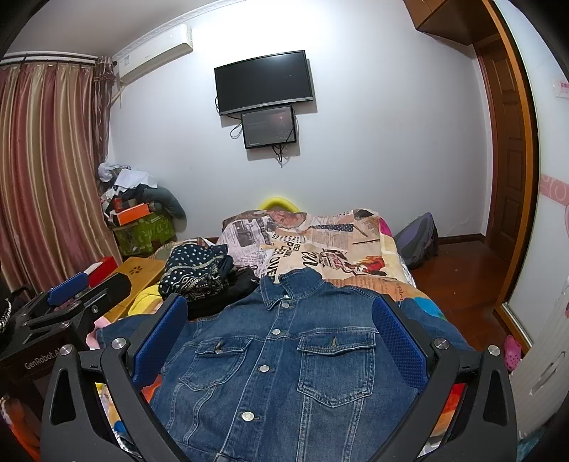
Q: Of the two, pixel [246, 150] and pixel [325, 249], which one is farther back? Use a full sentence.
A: Measured from the camera, the farther of pixel [246, 150] and pixel [325, 249] is pixel [246, 150].
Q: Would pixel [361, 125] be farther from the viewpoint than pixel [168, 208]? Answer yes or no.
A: No.
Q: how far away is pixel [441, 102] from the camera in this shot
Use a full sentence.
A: The camera is separated from pixel [441, 102] by 1.20 metres.
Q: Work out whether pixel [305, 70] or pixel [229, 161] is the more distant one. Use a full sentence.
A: Of pixel [305, 70] and pixel [229, 161], the one farther from the camera is pixel [229, 161].
